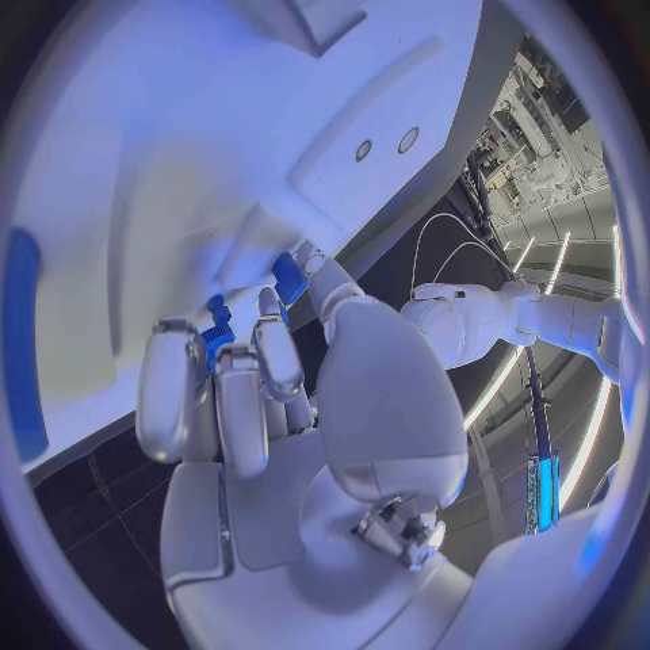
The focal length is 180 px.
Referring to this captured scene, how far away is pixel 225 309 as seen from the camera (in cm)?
12.2

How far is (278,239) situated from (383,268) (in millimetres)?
565

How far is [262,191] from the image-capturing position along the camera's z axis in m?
0.08

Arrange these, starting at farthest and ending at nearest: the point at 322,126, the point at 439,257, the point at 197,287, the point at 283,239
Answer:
the point at 439,257
the point at 283,239
the point at 197,287
the point at 322,126

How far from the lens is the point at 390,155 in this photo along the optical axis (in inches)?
4.29

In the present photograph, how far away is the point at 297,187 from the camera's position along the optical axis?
87mm

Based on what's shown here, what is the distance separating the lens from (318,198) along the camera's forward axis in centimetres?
10.4

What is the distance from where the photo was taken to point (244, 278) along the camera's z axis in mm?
119

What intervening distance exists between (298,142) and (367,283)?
1.966 feet

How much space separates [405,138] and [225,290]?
0.530ft

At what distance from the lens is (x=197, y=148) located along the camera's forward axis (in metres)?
0.04

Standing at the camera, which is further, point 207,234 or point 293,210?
point 293,210

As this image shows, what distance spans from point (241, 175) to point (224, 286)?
61 millimetres

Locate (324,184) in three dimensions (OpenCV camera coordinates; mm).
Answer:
(3, -66, 96)

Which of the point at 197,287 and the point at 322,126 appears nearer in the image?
the point at 322,126

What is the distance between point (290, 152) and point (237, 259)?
0.06 metres

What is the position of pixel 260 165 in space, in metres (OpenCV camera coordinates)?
(-0.026, -0.056, 0.067)

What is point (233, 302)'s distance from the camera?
0.15 metres

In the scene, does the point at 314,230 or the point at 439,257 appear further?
the point at 439,257

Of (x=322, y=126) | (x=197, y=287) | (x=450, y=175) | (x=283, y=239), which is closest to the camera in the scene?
(x=322, y=126)

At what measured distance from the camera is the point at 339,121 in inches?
2.62

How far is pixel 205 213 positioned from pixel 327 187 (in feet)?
0.23

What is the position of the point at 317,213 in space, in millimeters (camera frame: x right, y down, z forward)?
(-2, -66, 127)
